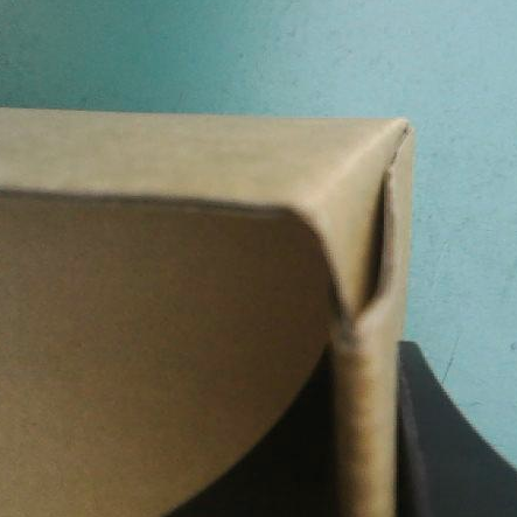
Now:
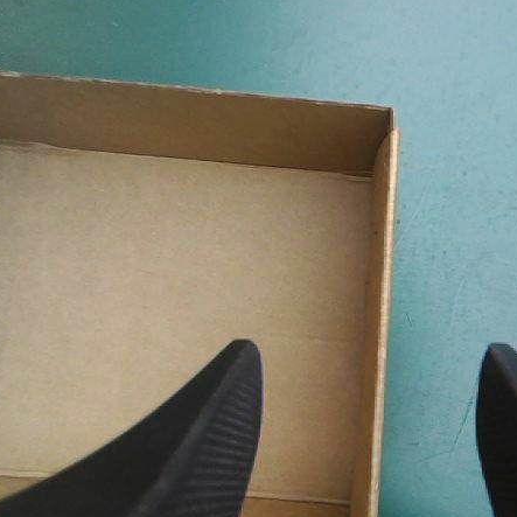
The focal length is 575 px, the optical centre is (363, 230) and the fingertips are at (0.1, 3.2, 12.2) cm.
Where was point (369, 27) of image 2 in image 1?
out of view
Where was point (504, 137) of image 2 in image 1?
[491, 107]
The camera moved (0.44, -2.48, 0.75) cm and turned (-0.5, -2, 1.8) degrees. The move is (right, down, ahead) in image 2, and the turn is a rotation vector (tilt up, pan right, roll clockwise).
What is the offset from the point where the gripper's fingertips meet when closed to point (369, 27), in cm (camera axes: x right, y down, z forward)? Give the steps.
In image 1: out of view, so can't triangulate
Depth ≈ 33.0 cm
Right of the camera = (x - centre x) × depth / focal length = (369 - 363) × 33.0 / 575 = 0.3 cm
Down from the camera = (y - centre y) × depth / focal length = (27 - 230) × 33.0 / 575 = -11.7 cm
From the fingertips = (right, down, depth) - fingertips = (0.3, -11.7, 33.0) - (0.1, 3.2, 12.2) = (0.2, -14.9, 20.8) cm
Would the fingertips close on that exact spot? no
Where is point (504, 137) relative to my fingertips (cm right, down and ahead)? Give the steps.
In image 1: (491, 107)
Lens distortion: small
Without the rotation = (491, 107) rotated by (0.5, 2, -1.8) degrees = (508, 96)
Disparity in y = 96 - 137 = -41 px
Pixels from centre = 96 - 230 = -134 px
Depth = (focal length × move down - pixels from centre × move ahead) / disparity = (575 × (-2.48) - (-134) × 0.75) / (-41) = (-1426 - (-100.5)) / (-41) = -1325.5 / (-41) = 32.3 cm
Right of the camera = (x - centre x) × depth / focal length = (504 - 363) × 32.3 / 575 = 7.9 cm
Down from the camera = (y - centre y) × depth / focal length = (137 - 230) × 32.3 / 575 = -5.2 cm
From the fingertips = (right, down, depth) - fingertips = (7.9, -5.2, 32.3) - (0.1, 3.2, 12.2) = (7.8, -8.4, 20.1) cm
Would the fingertips close on that exact spot? no
